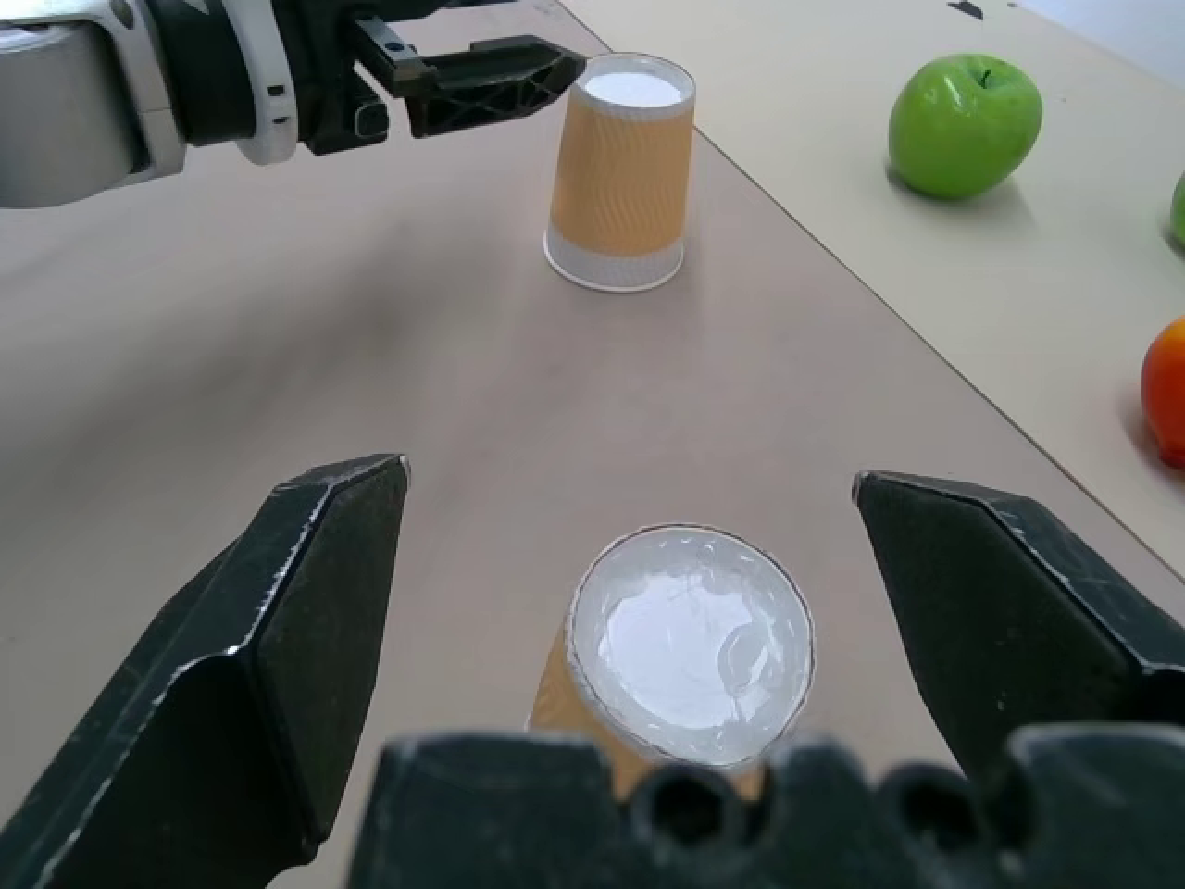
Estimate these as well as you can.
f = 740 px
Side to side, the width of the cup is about 5 cm.
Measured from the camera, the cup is 15 cm away.
